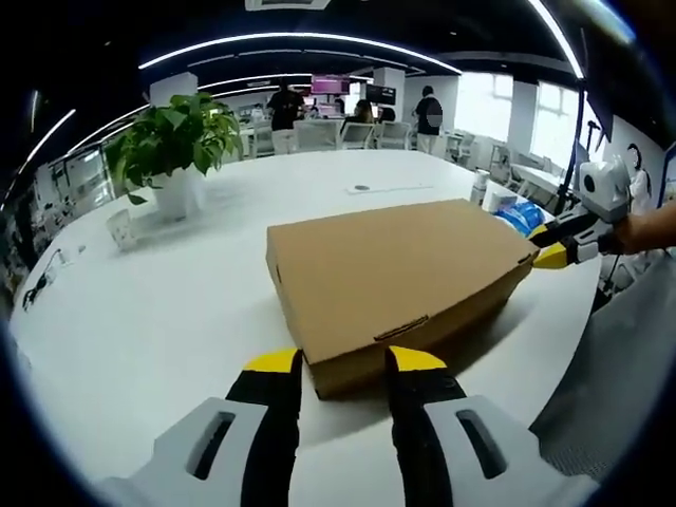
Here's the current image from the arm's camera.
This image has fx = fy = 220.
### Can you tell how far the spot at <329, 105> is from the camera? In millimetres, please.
Roughly 3035 mm.

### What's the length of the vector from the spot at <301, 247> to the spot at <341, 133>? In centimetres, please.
Approximately 253.9 cm.

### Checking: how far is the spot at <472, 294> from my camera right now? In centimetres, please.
I'd estimate 15.0 cm.

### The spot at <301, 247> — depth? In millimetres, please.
I'd say 185 mm.

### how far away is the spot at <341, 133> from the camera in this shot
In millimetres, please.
2327 mm, roughly.

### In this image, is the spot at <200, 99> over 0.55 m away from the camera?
No

